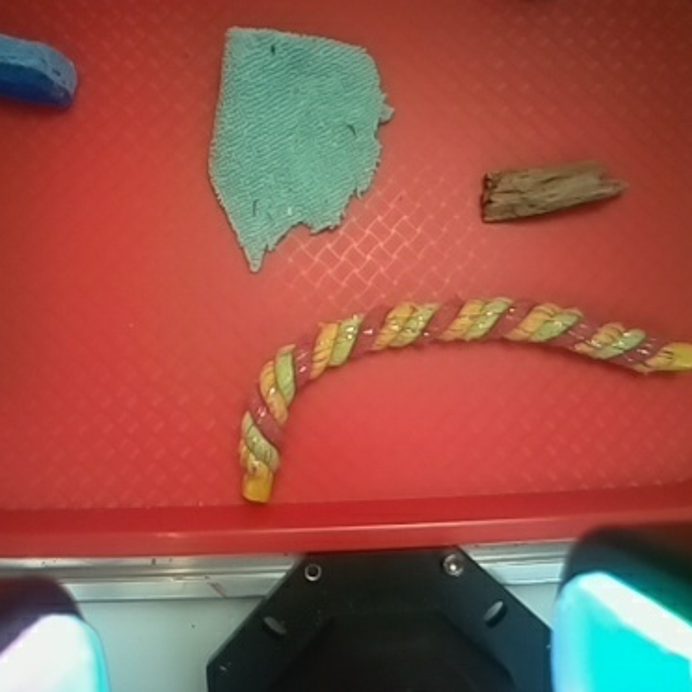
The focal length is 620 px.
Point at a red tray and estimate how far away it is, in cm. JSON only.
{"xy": [328, 514], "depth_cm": 25.9}
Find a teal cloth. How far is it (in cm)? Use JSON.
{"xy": [294, 133], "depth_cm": 26.9}
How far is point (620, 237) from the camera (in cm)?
27.6
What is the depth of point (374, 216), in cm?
27.2
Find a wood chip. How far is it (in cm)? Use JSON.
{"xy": [551, 194], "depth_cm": 26.8}
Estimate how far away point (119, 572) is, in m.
0.262
